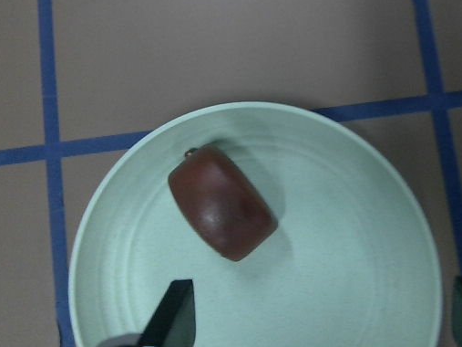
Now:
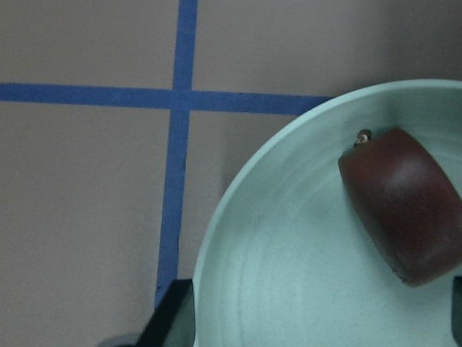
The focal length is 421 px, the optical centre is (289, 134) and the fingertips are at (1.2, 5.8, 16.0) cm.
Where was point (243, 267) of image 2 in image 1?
[117, 272]
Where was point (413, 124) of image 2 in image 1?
[229, 137]
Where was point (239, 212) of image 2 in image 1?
[101, 230]
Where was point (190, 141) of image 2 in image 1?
[65, 182]
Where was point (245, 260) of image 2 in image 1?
[117, 267]
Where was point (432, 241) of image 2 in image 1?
[232, 227]
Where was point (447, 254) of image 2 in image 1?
[247, 233]
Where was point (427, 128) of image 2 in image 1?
[240, 138]
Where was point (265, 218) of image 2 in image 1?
[128, 231]
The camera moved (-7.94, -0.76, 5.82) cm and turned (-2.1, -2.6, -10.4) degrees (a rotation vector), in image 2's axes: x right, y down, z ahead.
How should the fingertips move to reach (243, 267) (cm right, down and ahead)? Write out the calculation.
Same point in image 1: (117, 272)
Lens distortion: small
Corrected for the turn = (117, 272) rotated by (2.1, 2.6, 10.4) degrees = (120, 222)
Shift in x = 120 - 243 = -123 px
Pixels from centre = 120 - 289 = -169 px
Depth = (focal length * move right - pixels from centre * move ahead) / shift = (421 * (-7.94) - (-169) * 5.82) / (-123) = (-3342.74 - (-983.58)) / (-123) = -2359.16 / (-123) = 19.2 cm
Right of the camera = (x - centre x) * depth / focal length = (243 - 289) * 19.2 / 421 = -2.1 cm
Down from the camera = (y - centre y) * depth / focal length = (267 - 134) * 19.2 / 421 = 6.1 cm
Offset = (right, down, depth) - fingertips = (-2.1, 6.1, 19.2) - (1.2, 5.8, 16.0) = (-3.3, 0.3, 3.2) cm
Between the fingers? no
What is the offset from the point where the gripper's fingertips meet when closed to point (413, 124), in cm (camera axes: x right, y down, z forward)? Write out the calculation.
Same point in image 1: (229, 137)
Lens distortion: small
Corrected for the turn = (229, 137) rotated by (2.1, 2.6, 10.4) degrees = (250, 113)
Shift in x = 250 - 413 = -163 px
Pixels from centre = 250 - 289 = -39 px
Depth = (focal length * move right - pixels from centre * move ahead) / shift = (421 * (-7.94) - (-39) * 5.82) / (-163) = (-3342.74 - (-226.98)) / (-163) = -3115.76 / (-163) = 19.1 cm
Right of the camera = (x - centre x) * depth / focal length = (413 - 289) * 19.1 / 421 = 5.6 cm
Down from the camera = (y - centre y) * depth / focal length = (124 - 134) * 19.1 / 421 = -0.5 cm
Offset = (right, down, depth) - fingertips = (5.6, -0.5, 19.1) - (1.2, 5.8, 16.0) = (4.4, -6.3, 3.1) cm
Between the fingers? no
